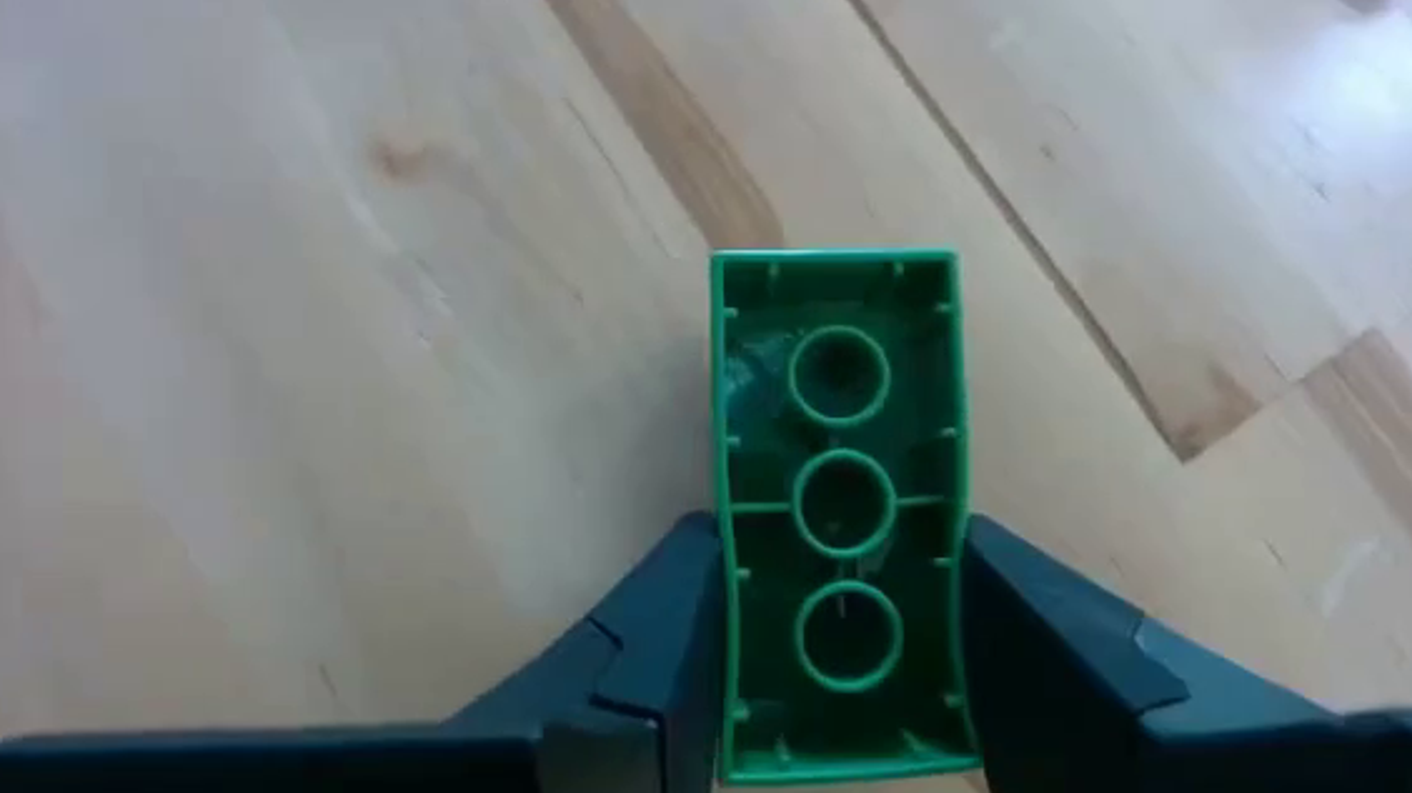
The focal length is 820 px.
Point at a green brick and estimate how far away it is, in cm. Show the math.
Location: (837, 318)
Edge pixels: (836, 251), (848, 779)
Apparent size = sqrt((848 - 836)^2 + (779 - 251)^2) = 528 px
Actual size: about 6.3 cm
Distance = focal length * actual size / apparent size = 820 * 6.3 / 528 = 9.8 cm
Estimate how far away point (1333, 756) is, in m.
0.043
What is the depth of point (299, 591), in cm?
11.5
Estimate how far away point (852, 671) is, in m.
0.100
